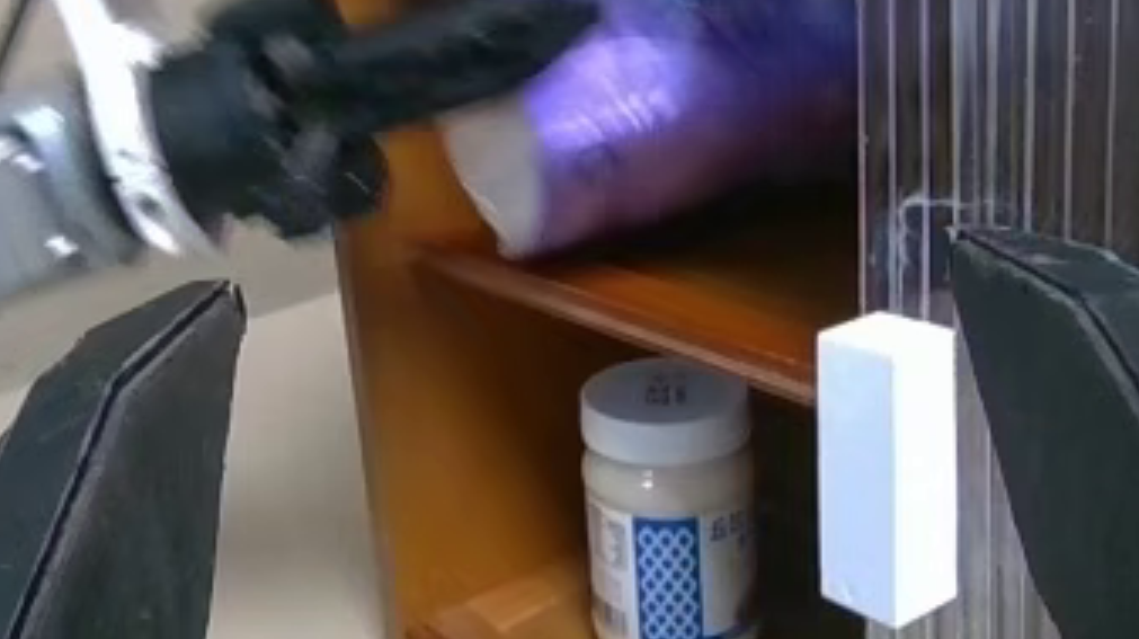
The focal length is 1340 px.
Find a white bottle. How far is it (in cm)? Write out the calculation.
Location: (670, 532)
Opposite edges: (588, 522), (750, 515)
Span in the image = √((750 − 588)² + (522 − 515)²) = 162 px
True span ≈ 5.0 cm
Depth = focal length × true span / span in the image = 1340 × 5.0 / 162 = 41.4 cm
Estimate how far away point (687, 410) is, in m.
0.404
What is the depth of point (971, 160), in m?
0.270
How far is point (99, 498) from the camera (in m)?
0.080
